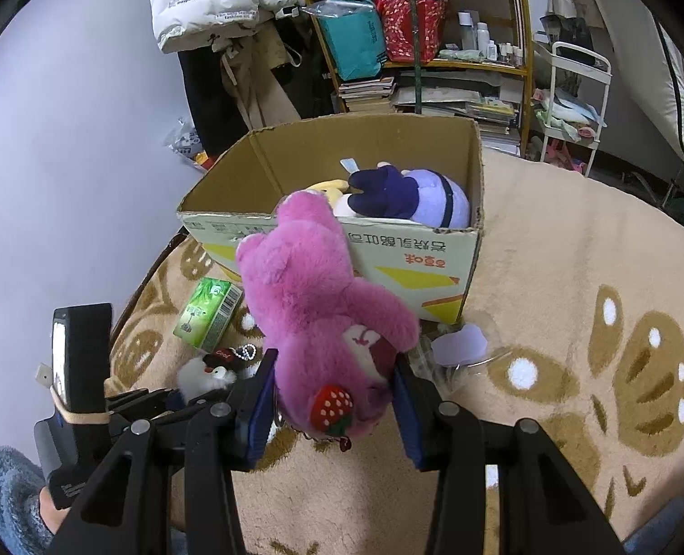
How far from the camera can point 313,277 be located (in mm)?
112

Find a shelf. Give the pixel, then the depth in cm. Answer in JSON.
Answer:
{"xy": [430, 64], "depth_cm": 67.1}

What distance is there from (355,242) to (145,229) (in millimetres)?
1118

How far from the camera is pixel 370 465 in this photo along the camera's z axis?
0.173 meters

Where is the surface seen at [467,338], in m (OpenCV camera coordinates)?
(0.095, 0.045, 0.192)

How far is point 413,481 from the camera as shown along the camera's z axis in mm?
158

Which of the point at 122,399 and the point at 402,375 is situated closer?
the point at 402,375

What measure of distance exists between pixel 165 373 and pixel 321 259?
0.265 meters

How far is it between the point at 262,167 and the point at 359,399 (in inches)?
11.80

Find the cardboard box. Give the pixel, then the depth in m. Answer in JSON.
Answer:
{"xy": [426, 265], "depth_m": 0.162}

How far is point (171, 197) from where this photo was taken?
3.252 feet

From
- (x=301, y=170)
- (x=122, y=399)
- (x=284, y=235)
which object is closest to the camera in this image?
(x=284, y=235)

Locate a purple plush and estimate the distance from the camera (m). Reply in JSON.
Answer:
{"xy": [426, 197], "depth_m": 0.190}

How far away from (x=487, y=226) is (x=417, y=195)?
127 millimetres

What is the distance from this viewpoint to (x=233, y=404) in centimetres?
7.7

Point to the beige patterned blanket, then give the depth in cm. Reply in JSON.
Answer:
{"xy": [562, 256], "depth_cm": 22.2}

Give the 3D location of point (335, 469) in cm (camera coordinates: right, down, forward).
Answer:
(-0.4, 14.7, 17.8)

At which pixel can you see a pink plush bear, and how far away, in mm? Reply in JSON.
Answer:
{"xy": [318, 301], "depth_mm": 109}

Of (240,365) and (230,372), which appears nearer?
(230,372)

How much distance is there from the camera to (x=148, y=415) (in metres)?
0.162

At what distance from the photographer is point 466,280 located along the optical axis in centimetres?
16.2

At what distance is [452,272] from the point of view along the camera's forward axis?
159 millimetres
